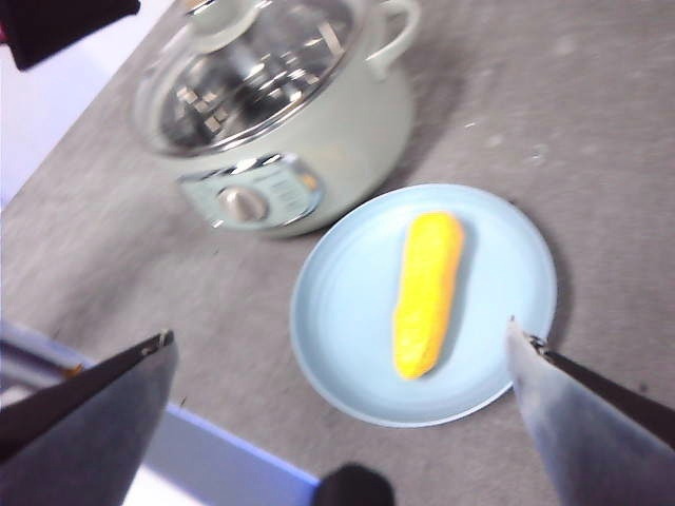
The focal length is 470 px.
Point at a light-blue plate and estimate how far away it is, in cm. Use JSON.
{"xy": [345, 294], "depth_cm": 40.0}
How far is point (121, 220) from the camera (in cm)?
60.3
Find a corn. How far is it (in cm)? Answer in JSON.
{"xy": [435, 241], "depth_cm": 35.1}
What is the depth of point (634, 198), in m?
0.35
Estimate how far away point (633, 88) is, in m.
0.41
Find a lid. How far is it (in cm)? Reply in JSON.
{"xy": [205, 100], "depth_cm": 50.0}
